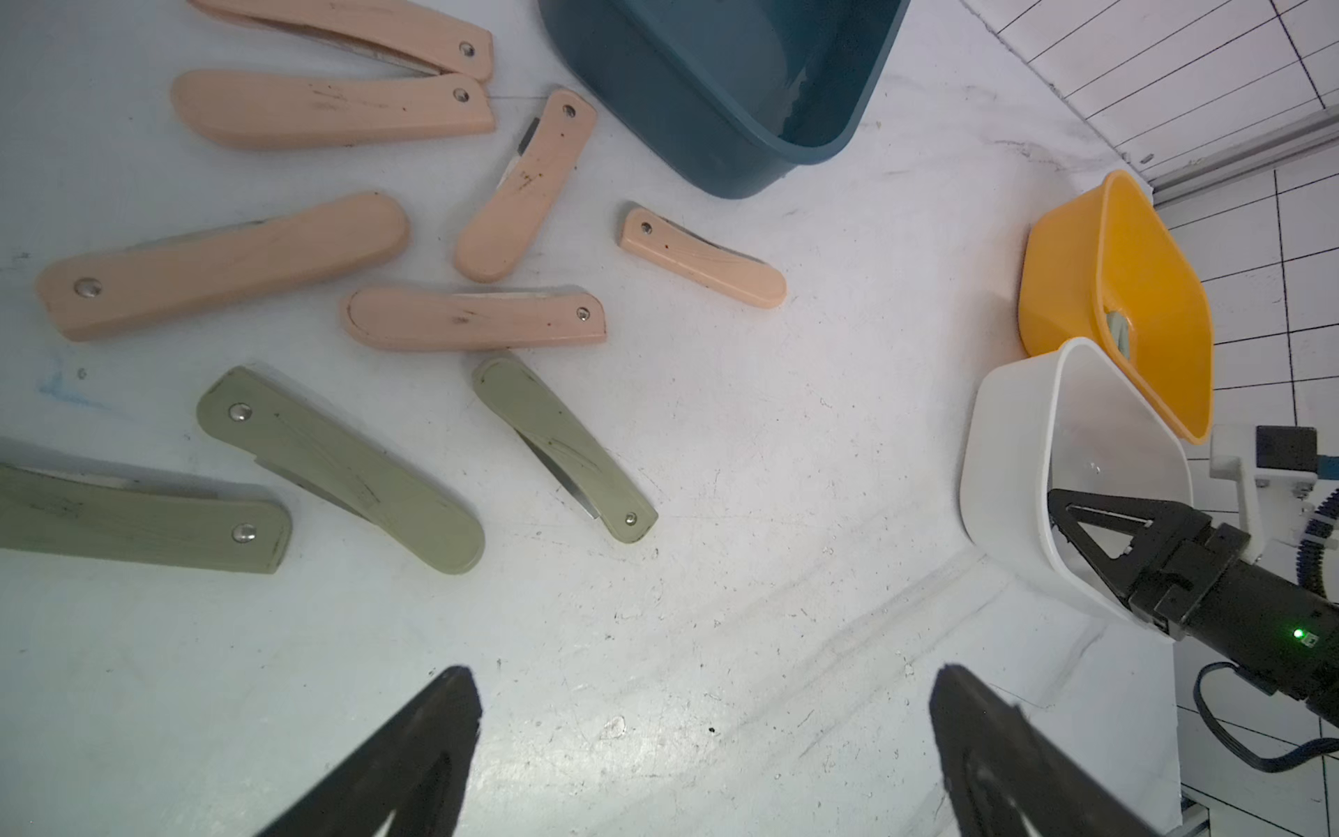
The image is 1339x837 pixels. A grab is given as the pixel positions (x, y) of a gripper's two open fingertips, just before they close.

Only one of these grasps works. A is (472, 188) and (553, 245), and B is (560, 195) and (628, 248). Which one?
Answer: A

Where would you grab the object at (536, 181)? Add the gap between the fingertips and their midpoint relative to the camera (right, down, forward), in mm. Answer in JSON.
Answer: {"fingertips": [[481, 174], [556, 236]], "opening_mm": 37, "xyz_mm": [-76, -89, 208]}

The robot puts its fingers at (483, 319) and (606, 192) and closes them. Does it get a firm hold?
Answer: No

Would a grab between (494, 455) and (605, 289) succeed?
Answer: Yes

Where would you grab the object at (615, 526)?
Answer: [[494, 457], [617, 297]]

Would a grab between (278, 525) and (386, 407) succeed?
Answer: No

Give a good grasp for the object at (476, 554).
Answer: [[356, 549], [434, 453]]

